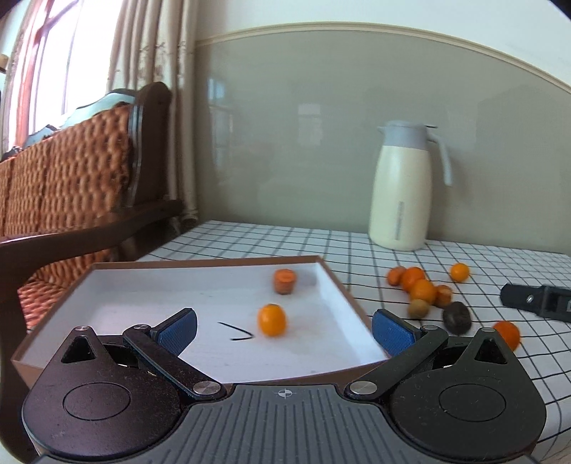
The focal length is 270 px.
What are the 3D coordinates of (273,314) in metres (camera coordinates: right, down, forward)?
(-0.011, 0.069, 0.263)

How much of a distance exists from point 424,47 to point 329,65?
26.9 cm

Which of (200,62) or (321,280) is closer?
(321,280)

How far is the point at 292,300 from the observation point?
0.341 meters

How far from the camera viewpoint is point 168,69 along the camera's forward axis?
0.579 meters

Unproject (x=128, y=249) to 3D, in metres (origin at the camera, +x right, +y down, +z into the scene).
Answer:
(-0.370, 0.008, 0.554)

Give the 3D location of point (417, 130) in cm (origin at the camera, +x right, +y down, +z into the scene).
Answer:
(26.5, -23.2, 45.1)

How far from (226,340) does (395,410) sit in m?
0.236

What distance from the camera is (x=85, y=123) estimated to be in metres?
0.573

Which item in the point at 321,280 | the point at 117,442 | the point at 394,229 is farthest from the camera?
the point at 394,229

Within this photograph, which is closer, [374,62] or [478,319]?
[478,319]

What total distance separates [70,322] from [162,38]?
0.778 metres

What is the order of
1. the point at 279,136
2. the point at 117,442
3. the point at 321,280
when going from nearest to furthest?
1. the point at 117,442
2. the point at 321,280
3. the point at 279,136

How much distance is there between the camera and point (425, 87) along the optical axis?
516 millimetres

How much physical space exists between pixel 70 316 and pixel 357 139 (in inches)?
26.20

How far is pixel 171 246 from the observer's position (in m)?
0.520

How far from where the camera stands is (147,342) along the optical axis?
0.079 metres

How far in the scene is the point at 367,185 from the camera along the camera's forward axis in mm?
631

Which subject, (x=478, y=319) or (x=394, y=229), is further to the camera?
(x=394, y=229)

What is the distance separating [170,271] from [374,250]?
393mm

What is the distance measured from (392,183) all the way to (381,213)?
0.068 m

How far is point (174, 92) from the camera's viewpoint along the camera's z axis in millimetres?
609

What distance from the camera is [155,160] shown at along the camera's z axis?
2.022 feet
